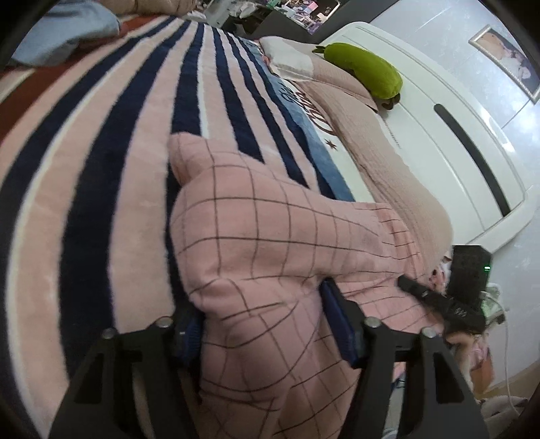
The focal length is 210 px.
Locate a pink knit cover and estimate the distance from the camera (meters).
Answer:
(388, 162), 0.436 meters

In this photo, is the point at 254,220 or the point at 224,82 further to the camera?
the point at 224,82

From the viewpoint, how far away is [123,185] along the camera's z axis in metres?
0.111

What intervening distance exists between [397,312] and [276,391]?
14.4cm

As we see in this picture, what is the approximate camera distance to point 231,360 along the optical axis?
0.235ft

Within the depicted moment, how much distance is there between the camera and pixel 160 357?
5.3 cm

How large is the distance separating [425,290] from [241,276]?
0.723ft

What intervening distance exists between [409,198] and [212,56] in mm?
553

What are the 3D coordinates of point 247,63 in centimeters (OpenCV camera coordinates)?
(-5.7, -47.2, 45.9)

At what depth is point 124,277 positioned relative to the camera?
3.47 inches

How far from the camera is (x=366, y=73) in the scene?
1.900 ft

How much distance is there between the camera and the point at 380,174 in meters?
0.409

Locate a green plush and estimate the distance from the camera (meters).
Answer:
(365, 73), 0.580 meters

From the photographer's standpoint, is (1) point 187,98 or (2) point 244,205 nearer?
(2) point 244,205

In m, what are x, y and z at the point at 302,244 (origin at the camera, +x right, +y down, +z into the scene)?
(0.016, 0.008, 0.097)

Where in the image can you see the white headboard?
[473, 162]

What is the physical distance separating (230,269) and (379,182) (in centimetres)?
43.1

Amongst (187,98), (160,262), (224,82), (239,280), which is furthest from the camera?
(224,82)

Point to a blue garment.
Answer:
(68, 37)

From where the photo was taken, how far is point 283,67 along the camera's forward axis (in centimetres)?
53.7

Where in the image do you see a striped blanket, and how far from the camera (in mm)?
(101, 169), 104 mm

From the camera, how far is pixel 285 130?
0.315 m
